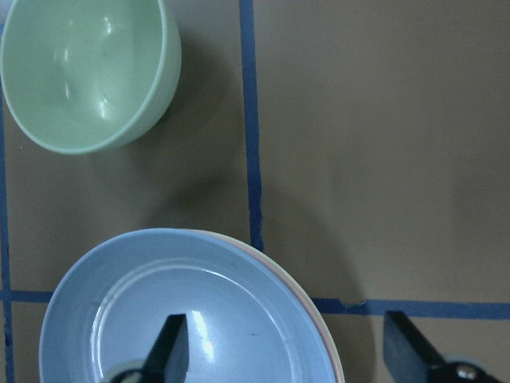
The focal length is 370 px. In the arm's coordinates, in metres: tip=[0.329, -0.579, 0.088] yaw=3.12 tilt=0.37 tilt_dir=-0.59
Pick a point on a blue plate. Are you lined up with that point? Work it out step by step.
Blue plate: pixel (256, 329)
Where the gripper would land: (307, 298)
Error right in the picture ~ -0.041 m
Error up in the picture ~ -0.028 m
Picture right, in the arm's axes = (cos(yaw), sin(yaw)) = (cos(3.12), sin(3.12)) = (-1.000, 0.022)
Picture up, in the arm's axes = (-sin(yaw), cos(yaw)) = (-0.022, -1.000)
Move = error right * picture right + error up * picture up = -0.041 * (-1.000, 0.022) + (-0.028) * (-0.022, -1.000) = (0.042, 0.027) m
Goal = tip + move = (0.329, -0.579) + (0.042, 0.027) = (0.371, -0.552) m
Length of the move = sqrt(0.042**2 + 0.027**2) = 0.050 m
Lined up (within 0.02 m)? 0.050 >= 0.02, so no
